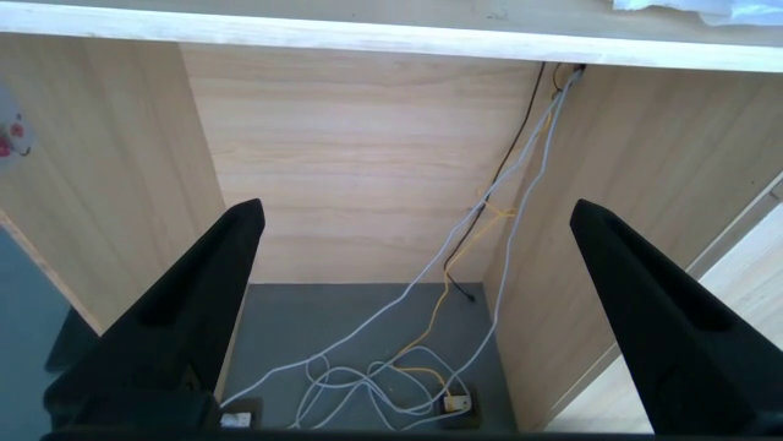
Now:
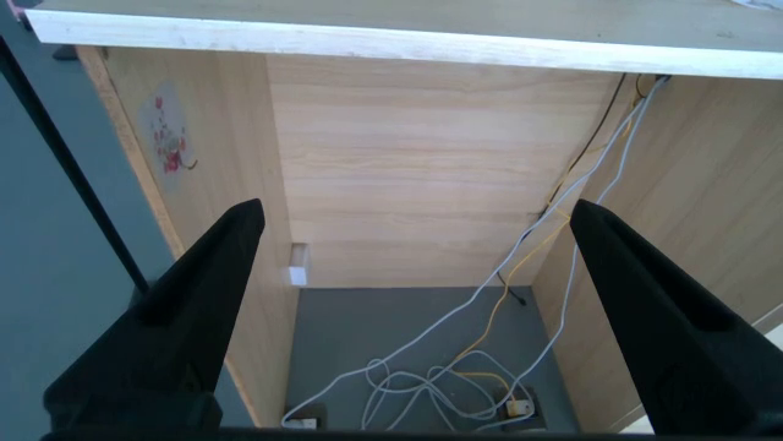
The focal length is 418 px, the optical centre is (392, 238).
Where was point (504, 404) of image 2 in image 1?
[441, 400]
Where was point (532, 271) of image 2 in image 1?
[481, 267]
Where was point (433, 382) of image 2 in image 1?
[372, 378]
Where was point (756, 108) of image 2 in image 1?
[644, 99]
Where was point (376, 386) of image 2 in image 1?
[313, 381]
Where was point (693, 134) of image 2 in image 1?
[599, 126]
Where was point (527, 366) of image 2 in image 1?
[469, 363]
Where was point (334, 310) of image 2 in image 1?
[281, 305]
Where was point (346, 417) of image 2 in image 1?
[281, 411]
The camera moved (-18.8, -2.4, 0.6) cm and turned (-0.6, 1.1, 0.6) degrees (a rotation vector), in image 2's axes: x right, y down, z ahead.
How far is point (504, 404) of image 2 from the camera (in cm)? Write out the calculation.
Same point in image 1: (441, 400)
Lens distortion: small
Without the rotation = (441, 400) rotated by (0.6, -1.1, -0.6) degrees = (434, 394)
Shift in x = 434 - 504 = -70 px
Pixels from centre = 434 - 392 = 42 px
Depth = (focal length * move right - pixels from centre * move ahead) / shift = (418 * (-18.8) - 42 * 0.6) / (-70) = (-7858.4 - 25.2) / (-70) = -7883.6 / (-70) = 112.6 cm
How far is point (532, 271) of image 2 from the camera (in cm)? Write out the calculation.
Same point in image 1: (481, 267)
Lens distortion: small
Without the rotation = (481, 267) rotated by (0.6, -1.1, -0.6) degrees = (473, 262)
Shift in x = 473 - 532 = -59 px
Pixels from centre = 473 - 392 = 81 px
Depth = (focal length * move right - pixels from centre * move ahead) / shift = (418 * (-18.8) - 81 * 0.6) / (-59) = (-7858.4 - 48.6) / (-59) = -7907 / (-59) = 134.0 cm
